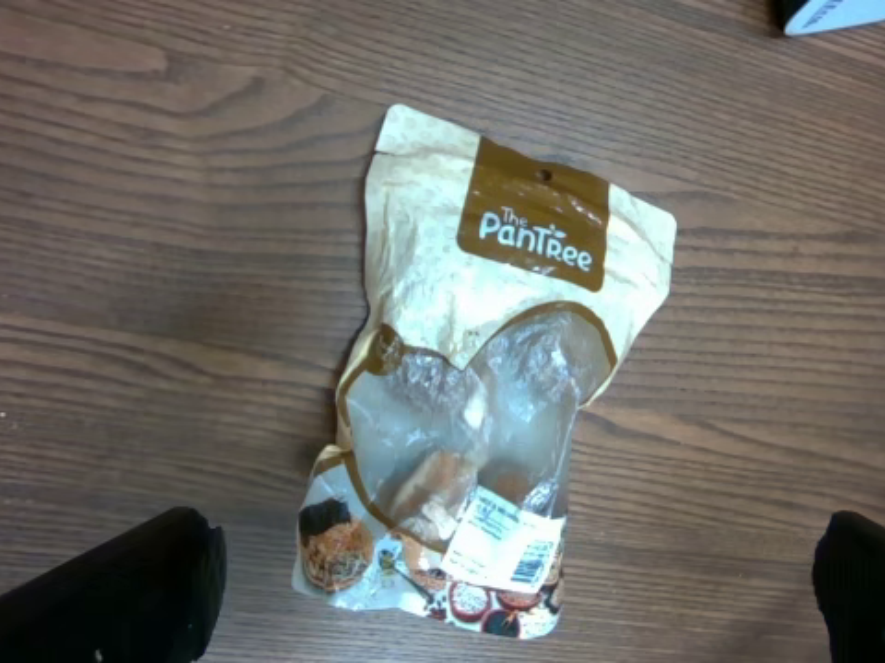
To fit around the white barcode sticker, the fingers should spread 5 cm.
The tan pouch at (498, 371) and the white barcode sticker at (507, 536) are 7 cm apart.
